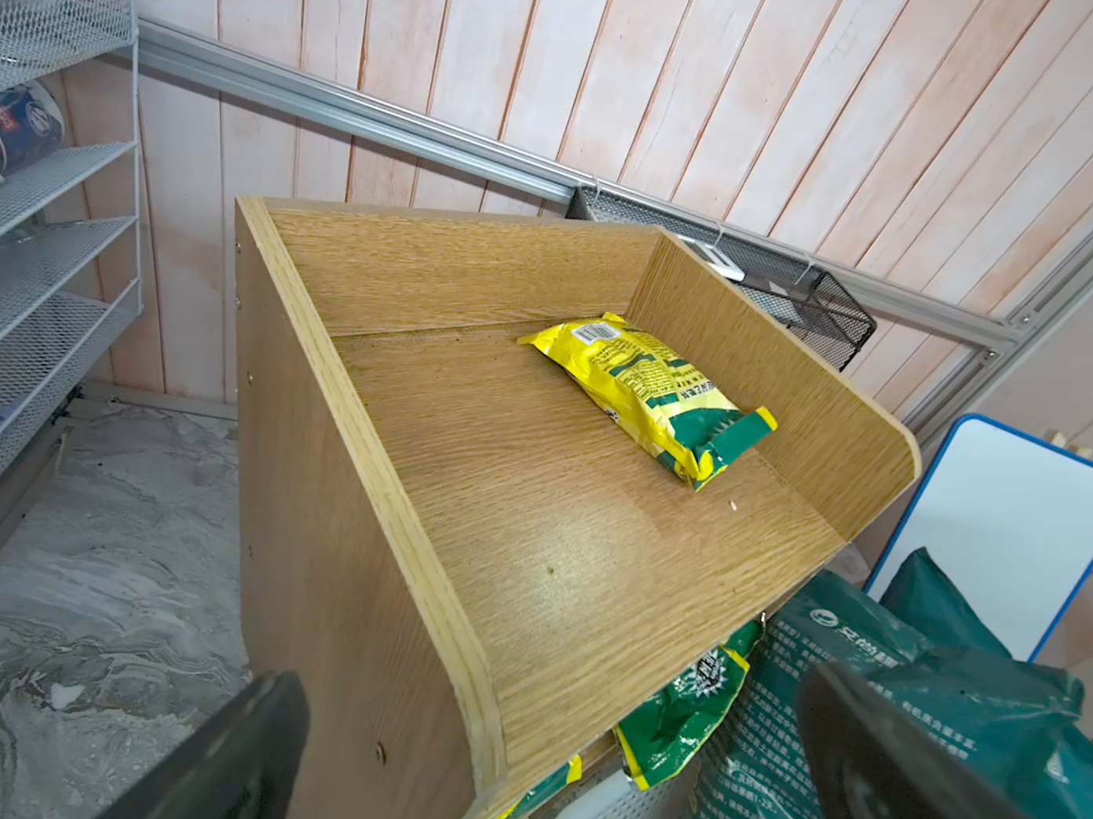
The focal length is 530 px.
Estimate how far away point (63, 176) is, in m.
0.401
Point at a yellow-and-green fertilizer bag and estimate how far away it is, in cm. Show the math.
Pixel: (641, 383)
Edge pixels: (570, 320), (739, 456)
Span in the image = √((739 - 570)² + (456 - 320)²) = 217 px
Real span ≈ 14.0 cm
Distance from the camera = focal length · real span / span in the image = 530 · 14.0 / 217 = 34.2 cm
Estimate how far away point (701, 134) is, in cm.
55.7
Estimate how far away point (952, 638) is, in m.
0.415
